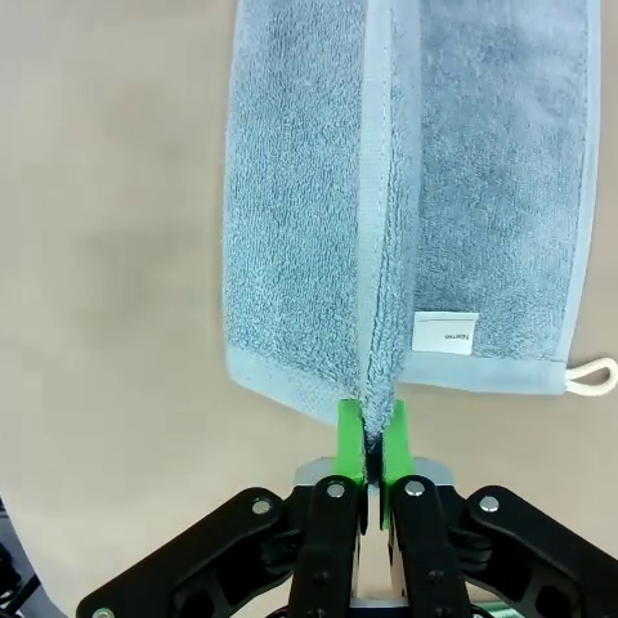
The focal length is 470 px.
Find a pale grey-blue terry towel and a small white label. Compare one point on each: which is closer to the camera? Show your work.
Pale grey-blue terry towel: pixel (473, 179), depth ≈ 21.4 cm
Small white label: pixel (442, 331), depth ≈ 23.8 cm
Depths: 21.4 < 23.8
Closer: pale grey-blue terry towel
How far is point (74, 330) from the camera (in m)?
0.29
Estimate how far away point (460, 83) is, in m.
0.20
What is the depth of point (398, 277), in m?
0.14
